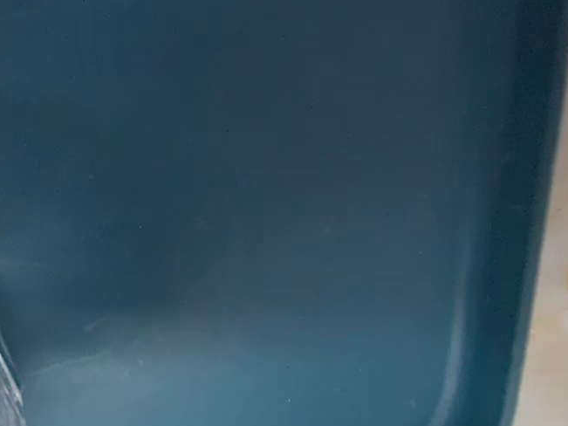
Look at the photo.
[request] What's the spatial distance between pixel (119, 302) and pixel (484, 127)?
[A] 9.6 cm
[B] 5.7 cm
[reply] [A]
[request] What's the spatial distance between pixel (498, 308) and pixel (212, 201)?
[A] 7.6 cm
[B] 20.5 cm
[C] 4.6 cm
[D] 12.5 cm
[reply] [A]
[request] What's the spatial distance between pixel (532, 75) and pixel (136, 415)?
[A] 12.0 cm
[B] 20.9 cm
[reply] [A]
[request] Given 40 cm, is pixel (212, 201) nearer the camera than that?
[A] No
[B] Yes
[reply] [B]
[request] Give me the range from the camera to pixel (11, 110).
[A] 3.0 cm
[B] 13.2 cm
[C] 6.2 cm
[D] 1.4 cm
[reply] [B]
